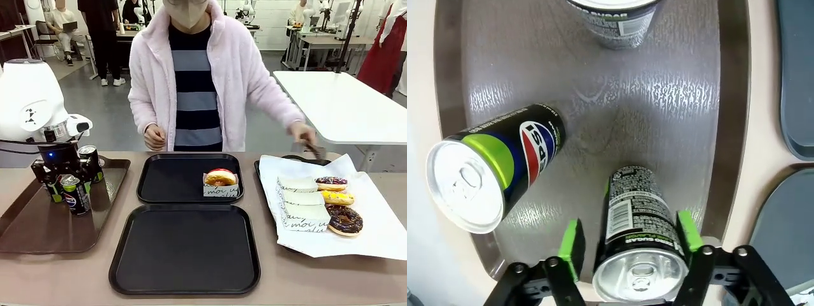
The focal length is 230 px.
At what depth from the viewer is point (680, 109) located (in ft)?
0.661

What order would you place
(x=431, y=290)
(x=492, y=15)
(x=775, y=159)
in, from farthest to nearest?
(x=431, y=290)
(x=775, y=159)
(x=492, y=15)

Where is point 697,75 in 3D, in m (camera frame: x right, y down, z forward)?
(0.085, -0.075, 0.193)

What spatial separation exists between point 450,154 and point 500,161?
0.025 metres

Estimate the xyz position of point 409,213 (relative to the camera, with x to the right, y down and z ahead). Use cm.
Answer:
(-29.3, 8.3, 24.7)

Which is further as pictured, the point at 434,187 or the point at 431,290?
the point at 431,290

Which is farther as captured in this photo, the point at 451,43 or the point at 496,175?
the point at 451,43

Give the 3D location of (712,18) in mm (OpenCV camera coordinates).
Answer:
(102, -132, 174)

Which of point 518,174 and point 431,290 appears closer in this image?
point 518,174

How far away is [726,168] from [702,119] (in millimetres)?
61

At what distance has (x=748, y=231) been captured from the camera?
254 millimetres

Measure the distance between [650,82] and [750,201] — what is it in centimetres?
18.7

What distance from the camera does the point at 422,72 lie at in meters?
0.180

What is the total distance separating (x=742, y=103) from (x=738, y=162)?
6.2 cm

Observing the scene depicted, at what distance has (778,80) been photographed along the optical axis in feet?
0.627

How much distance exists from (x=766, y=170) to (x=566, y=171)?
0.228m

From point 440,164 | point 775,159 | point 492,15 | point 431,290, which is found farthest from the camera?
point 431,290

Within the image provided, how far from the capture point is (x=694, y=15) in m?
0.174

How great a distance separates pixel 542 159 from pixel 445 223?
219mm

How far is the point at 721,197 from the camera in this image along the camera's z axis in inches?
9.10

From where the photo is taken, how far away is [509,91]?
18.8cm

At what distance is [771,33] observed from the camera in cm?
17.5

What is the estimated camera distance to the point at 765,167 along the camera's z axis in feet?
0.740
